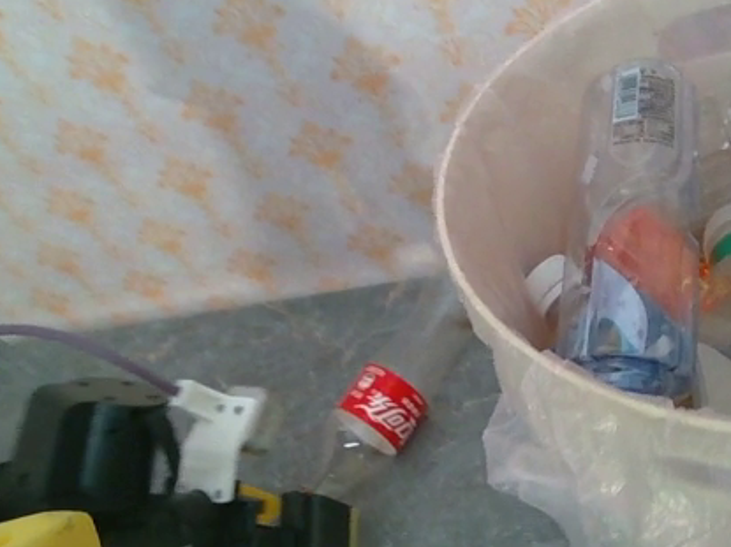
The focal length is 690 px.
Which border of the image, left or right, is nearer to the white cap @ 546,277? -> right
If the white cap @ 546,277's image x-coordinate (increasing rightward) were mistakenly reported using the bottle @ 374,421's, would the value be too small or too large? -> too small
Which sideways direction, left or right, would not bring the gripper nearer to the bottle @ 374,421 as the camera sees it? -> right
